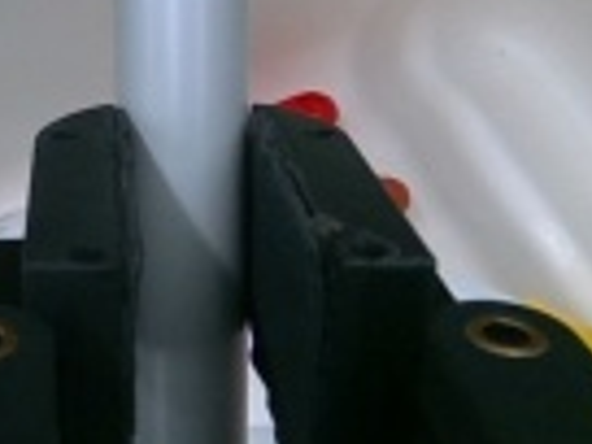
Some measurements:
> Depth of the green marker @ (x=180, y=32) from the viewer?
9.5 cm
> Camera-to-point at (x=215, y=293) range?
10.0 cm
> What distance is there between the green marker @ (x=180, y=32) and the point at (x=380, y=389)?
4.0 cm
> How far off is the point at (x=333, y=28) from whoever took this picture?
30.4 cm
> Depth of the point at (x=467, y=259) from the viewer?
30.0 cm
